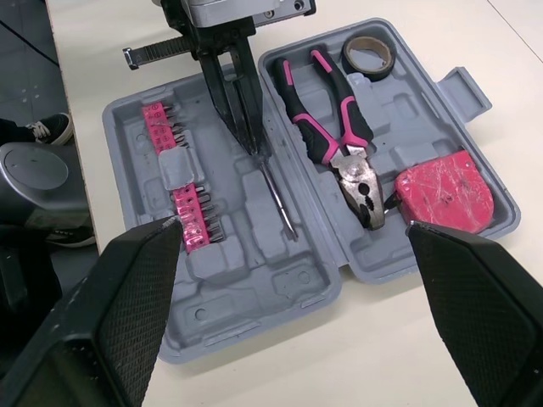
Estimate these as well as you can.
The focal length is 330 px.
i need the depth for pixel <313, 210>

Looks like 216 mm.

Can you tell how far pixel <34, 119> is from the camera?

1089 mm, roughly.

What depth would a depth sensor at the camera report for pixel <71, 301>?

The depth is 58 mm.

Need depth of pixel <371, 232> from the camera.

Close to 224 mm.

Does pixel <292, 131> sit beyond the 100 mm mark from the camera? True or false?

true

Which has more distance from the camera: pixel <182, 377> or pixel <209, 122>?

Pixel <209, 122>, by depth.

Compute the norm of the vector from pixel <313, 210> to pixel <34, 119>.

Just about 1232 mm.

